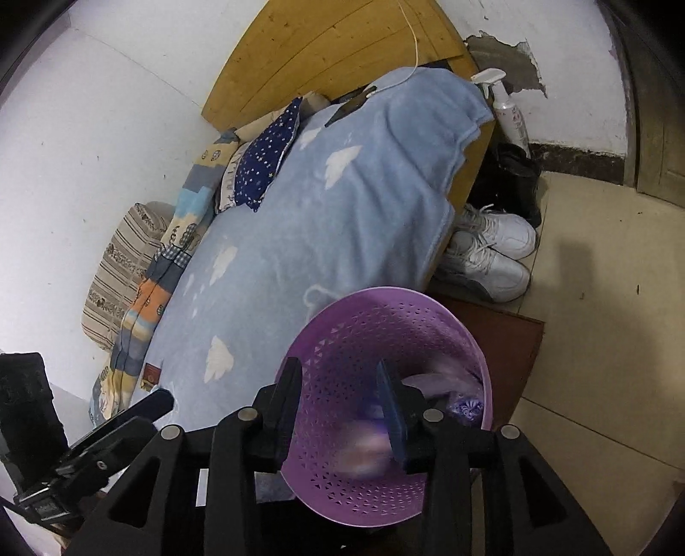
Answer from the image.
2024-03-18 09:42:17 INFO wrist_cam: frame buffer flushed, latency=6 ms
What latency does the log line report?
The log line reports a latency of 6 ms.

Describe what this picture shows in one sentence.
A black gripper is over a purple perforated basket beside a bed with a light blue cover, with white shoes and a spray bottle on the tiled floor nearby.

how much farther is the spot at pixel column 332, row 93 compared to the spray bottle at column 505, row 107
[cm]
23.9 centimetres

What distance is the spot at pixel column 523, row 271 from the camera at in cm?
42.9 centimetres

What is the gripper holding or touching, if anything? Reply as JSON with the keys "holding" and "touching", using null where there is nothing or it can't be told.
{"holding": null, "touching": null}

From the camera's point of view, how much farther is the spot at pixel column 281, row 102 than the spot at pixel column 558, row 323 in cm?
37.8 centimetres

